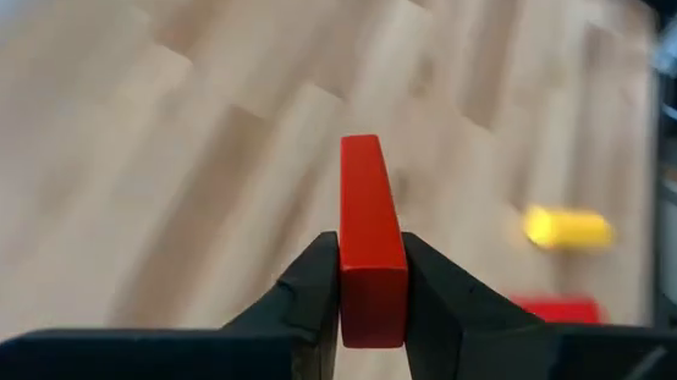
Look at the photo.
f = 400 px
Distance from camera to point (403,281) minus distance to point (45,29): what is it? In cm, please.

-19.8 centimeters

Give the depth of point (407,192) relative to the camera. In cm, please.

32.9 centimeters

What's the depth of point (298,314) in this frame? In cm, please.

6.4 centimeters

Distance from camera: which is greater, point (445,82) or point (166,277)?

point (445,82)

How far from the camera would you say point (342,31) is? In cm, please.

36.3 centimeters

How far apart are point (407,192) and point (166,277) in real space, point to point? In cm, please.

19.2 centimeters

